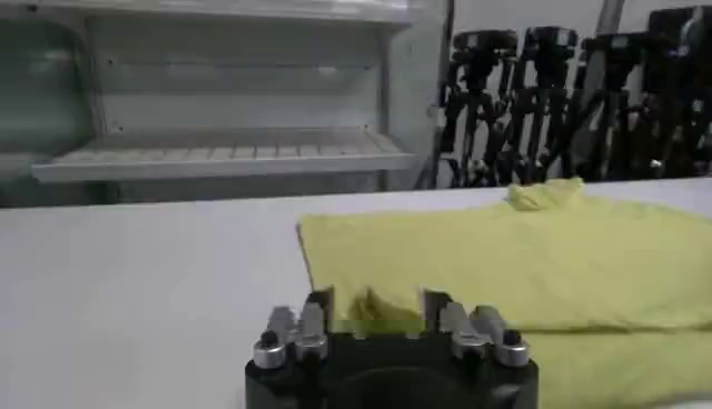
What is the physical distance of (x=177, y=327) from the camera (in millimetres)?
261

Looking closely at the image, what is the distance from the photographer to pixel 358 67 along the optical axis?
123.5 centimetres

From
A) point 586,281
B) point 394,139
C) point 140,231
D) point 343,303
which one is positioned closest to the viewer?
point 343,303

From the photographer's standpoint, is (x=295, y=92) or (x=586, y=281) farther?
(x=295, y=92)

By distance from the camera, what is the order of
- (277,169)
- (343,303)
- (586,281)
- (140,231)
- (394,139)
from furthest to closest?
(394,139), (277,169), (140,231), (586,281), (343,303)

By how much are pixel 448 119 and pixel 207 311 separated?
1092 mm

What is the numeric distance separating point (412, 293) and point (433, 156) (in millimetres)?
638

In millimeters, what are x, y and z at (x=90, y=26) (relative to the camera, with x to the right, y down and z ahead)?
(-760, -522, 1039)

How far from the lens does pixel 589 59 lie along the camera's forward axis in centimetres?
133.6

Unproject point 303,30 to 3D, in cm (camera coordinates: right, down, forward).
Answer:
(-17.1, -56.7, 116.0)

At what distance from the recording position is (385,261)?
0.35 m

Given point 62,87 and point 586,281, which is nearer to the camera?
point 586,281

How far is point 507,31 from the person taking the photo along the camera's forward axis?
970mm

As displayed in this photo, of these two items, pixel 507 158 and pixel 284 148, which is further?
pixel 507 158

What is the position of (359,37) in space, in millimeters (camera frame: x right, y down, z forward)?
(9, -566, 1204)

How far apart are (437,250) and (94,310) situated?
0.30 metres

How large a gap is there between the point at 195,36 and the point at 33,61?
0.41 meters

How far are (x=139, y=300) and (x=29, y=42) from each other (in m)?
1.07

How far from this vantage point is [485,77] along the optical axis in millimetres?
1075

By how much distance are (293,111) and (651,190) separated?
1.00 meters

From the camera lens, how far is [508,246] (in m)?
0.39

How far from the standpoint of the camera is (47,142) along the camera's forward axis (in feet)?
3.29

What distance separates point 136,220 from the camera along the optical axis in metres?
0.42
